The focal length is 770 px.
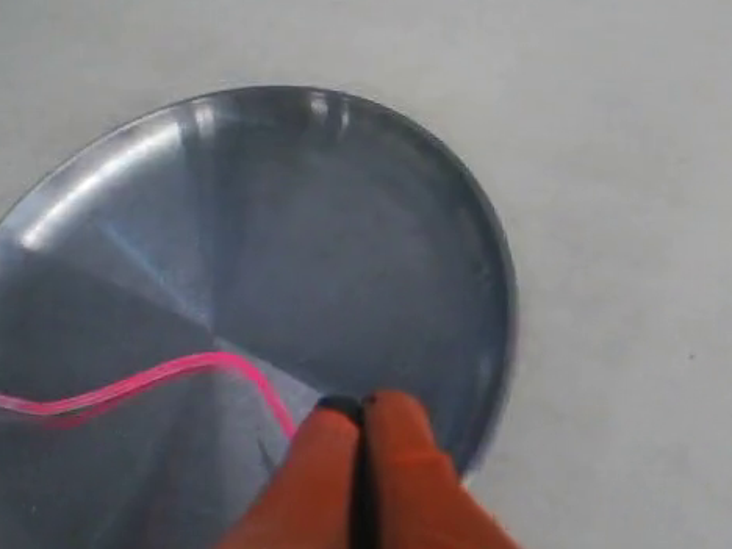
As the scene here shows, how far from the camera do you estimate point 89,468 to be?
325 millimetres

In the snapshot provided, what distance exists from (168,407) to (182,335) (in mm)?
34

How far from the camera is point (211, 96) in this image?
1.326ft

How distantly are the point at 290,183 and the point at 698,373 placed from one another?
201 millimetres

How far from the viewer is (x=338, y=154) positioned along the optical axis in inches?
14.83

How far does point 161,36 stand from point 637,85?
11.12 inches

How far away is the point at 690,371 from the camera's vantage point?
0.930 ft

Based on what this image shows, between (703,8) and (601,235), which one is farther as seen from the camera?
(703,8)

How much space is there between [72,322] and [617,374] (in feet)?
0.800

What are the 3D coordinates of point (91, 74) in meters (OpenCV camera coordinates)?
(-0.168, -0.123, 0.470)

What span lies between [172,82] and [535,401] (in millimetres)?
282

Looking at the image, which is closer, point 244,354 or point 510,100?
point 244,354

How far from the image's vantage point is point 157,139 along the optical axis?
1.314 feet

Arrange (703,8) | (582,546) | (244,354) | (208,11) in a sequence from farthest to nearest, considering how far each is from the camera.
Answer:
(208,11) → (703,8) → (244,354) → (582,546)

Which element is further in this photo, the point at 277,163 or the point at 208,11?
the point at 208,11

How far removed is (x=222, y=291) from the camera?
0.357 metres

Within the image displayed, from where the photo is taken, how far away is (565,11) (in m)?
0.394

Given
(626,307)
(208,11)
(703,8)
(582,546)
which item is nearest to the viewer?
(582,546)

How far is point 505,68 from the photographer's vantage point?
38.4 cm

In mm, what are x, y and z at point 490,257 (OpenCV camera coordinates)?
(51, -7, 317)

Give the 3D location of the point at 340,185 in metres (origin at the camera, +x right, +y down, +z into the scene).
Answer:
(-0.012, -0.043, 0.370)

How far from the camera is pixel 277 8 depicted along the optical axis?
45.7 centimetres

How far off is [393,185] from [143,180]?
133mm
